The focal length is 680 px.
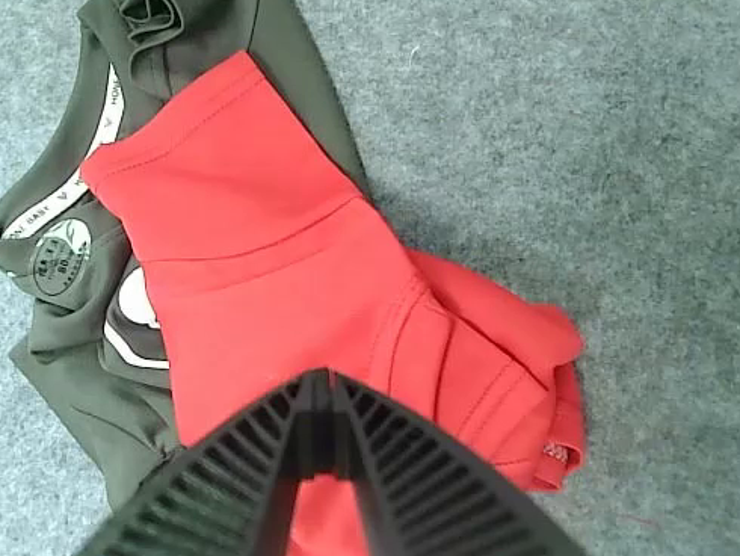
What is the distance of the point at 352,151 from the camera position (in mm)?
308

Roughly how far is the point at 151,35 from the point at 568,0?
0.19 meters

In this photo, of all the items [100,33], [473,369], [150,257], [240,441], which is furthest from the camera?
[100,33]

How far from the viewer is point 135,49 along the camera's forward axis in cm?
31.2

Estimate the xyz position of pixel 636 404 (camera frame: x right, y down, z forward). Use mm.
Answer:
(111, 52, 284)

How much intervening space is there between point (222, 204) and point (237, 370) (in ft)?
0.25

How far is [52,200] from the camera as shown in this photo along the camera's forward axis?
31.0 cm

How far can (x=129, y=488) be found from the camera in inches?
11.43

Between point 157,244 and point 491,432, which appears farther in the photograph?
point 157,244

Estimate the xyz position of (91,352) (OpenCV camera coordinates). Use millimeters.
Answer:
(-122, 33, 301)

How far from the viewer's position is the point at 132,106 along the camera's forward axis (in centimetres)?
32.4

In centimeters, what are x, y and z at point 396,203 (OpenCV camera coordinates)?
(1.2, -3.4, 30.6)

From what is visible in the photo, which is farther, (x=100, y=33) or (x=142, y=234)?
(x=100, y=33)

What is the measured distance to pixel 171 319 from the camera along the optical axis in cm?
27.7

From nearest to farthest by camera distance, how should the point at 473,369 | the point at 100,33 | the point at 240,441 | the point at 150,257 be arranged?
the point at 240,441
the point at 473,369
the point at 150,257
the point at 100,33

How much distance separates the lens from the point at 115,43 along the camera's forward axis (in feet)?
1.04

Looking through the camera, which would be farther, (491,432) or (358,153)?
(358,153)

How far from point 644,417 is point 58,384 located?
253 millimetres

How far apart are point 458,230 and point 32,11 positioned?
0.791ft

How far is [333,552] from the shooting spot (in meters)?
0.25

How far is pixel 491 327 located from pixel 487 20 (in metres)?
0.15

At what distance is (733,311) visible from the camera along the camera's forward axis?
0.927 ft

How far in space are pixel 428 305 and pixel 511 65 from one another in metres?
0.13
